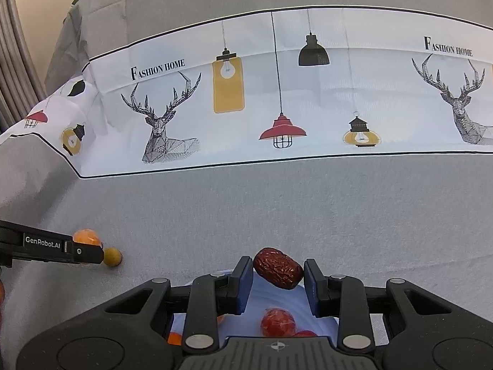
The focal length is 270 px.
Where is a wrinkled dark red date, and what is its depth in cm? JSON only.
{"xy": [272, 264], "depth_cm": 14.3}
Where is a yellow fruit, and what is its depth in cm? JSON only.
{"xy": [113, 258], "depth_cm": 29.9}
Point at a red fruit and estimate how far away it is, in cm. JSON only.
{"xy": [278, 324], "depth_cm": 22.0}
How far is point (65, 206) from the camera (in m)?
0.395
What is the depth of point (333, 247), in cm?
30.1
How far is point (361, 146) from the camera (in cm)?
42.2
